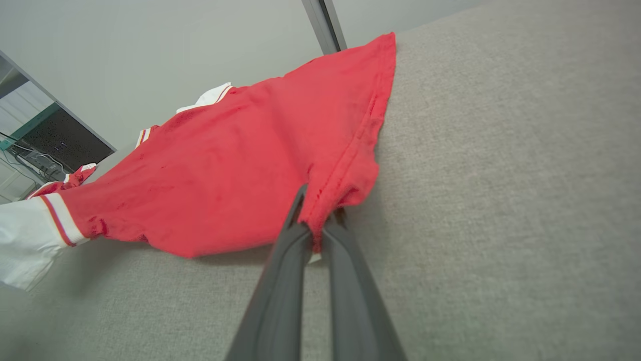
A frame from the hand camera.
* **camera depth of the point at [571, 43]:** 7.1 inches.
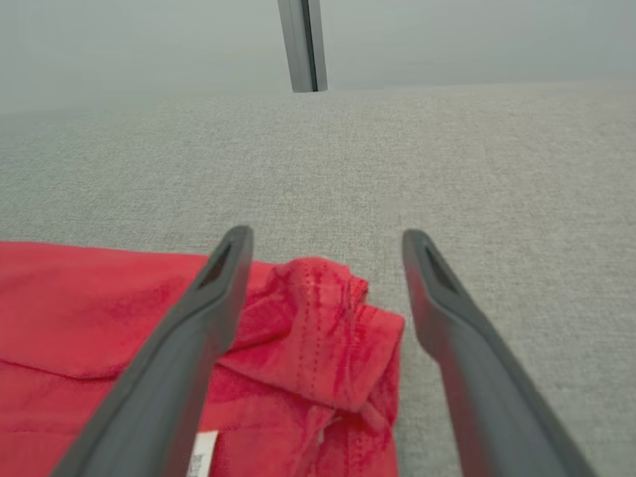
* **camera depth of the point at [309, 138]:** 11.8 inches.
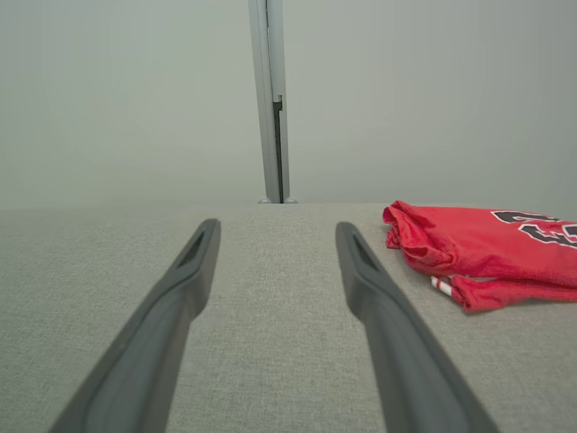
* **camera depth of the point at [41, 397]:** 8.0 inches.
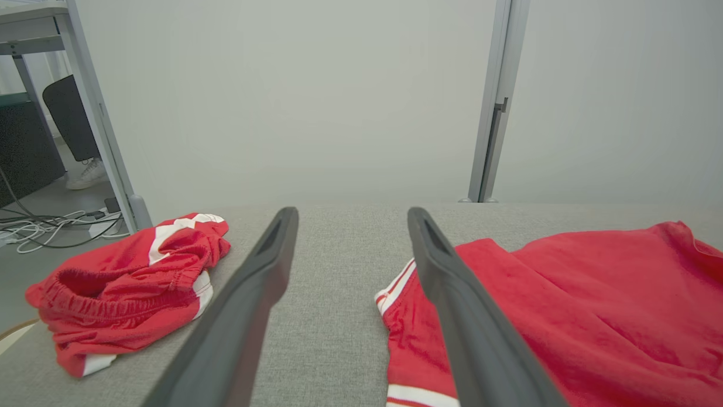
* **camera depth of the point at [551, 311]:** 8.5 inches.
